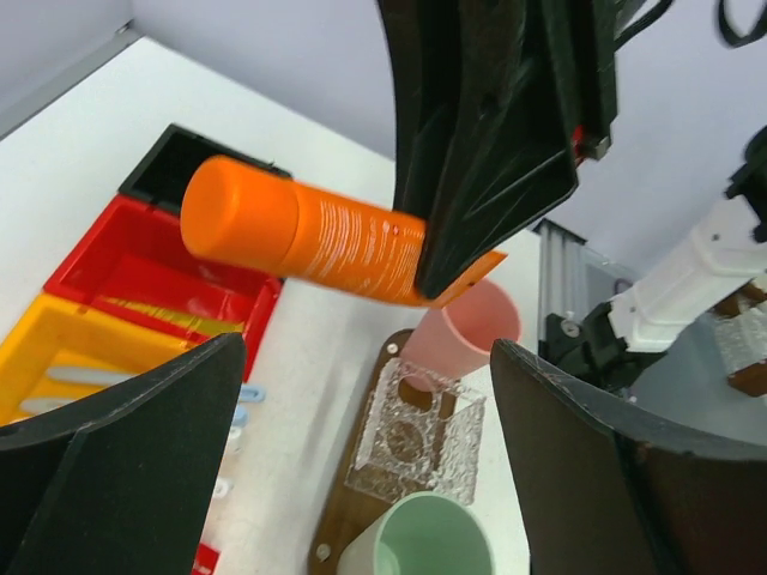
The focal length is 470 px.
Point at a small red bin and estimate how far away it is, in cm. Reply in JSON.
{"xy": [132, 270], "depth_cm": 49.0}
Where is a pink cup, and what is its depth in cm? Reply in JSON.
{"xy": [451, 342], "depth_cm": 42.6}
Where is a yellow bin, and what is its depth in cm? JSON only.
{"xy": [60, 332], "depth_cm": 39.7}
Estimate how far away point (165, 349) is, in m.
0.388
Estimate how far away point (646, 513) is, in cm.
6.1
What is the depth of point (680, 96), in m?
0.634
